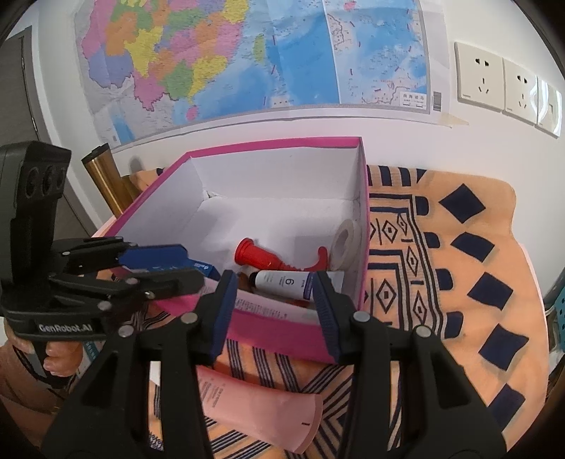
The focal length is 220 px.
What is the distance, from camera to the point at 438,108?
201mm

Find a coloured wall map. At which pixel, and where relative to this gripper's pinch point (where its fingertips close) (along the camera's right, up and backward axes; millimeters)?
(247,57), offset (-41, 289, -132)

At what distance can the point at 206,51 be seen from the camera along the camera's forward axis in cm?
26.9

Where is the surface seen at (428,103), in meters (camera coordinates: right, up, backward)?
(0.208, 0.159, -0.204)

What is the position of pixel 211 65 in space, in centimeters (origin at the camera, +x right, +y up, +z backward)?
(-10.5, 26.3, -28.6)

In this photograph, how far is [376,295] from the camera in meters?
0.21

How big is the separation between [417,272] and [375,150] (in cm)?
18.3

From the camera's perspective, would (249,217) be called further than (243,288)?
Yes

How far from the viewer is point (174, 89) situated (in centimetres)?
33.9

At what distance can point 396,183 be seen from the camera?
272 millimetres

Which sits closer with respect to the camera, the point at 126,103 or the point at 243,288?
the point at 243,288

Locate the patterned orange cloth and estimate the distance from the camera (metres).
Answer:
[459,254], 0.207 metres

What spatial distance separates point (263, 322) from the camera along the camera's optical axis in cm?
11.9

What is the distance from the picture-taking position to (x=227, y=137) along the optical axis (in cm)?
37.5

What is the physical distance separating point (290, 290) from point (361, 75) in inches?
11.05

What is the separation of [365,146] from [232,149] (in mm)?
203

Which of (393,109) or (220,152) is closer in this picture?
(393,109)

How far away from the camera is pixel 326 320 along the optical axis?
0.09 m
